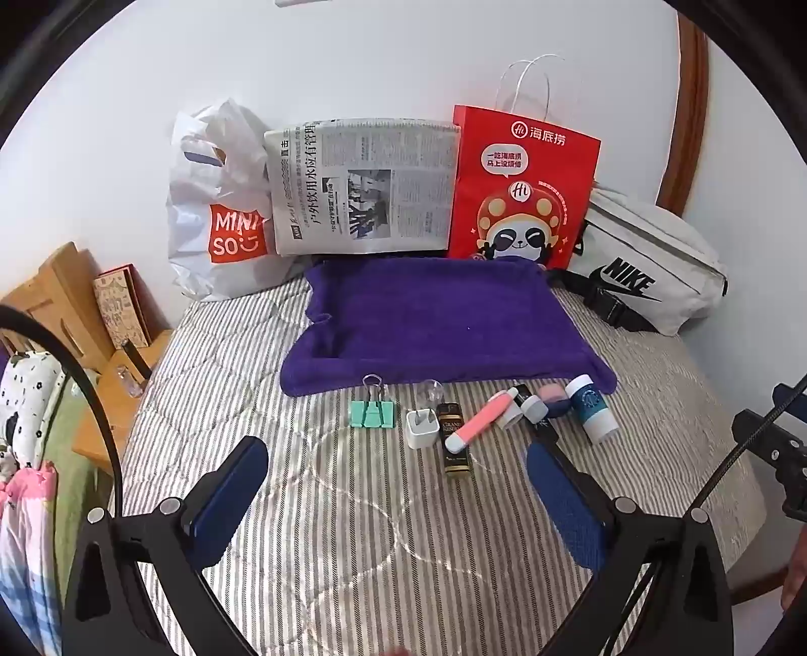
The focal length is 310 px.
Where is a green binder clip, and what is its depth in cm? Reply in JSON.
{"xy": [373, 413], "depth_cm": 30.0}
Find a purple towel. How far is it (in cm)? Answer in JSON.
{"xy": [404, 320], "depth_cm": 40.6}
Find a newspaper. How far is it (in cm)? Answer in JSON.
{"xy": [371, 185], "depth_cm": 39.3}
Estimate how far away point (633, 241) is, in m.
0.381
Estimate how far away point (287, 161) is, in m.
0.347
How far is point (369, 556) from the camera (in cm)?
21.0
